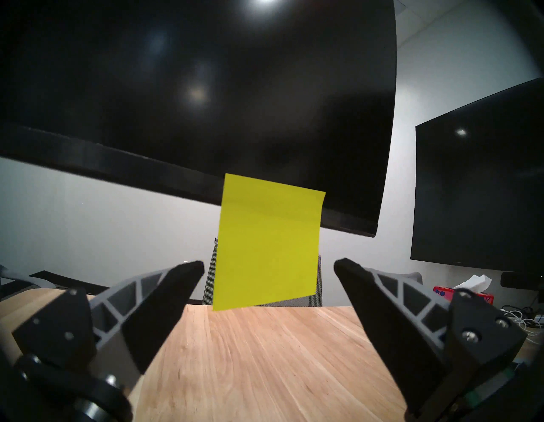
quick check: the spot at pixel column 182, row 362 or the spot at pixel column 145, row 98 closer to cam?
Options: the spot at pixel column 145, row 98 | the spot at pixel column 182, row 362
the spot at pixel column 145, row 98
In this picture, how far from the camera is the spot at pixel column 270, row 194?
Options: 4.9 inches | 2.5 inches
4.9 inches
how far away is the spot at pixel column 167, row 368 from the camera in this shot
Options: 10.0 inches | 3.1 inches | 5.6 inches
10.0 inches
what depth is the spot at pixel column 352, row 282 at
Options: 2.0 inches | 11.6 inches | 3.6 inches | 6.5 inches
3.6 inches
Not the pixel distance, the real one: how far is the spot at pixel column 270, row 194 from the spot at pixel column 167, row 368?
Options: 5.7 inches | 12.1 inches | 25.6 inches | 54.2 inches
12.1 inches
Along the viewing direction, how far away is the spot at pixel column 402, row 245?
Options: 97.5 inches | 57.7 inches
57.7 inches
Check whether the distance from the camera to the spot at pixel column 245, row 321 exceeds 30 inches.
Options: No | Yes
No
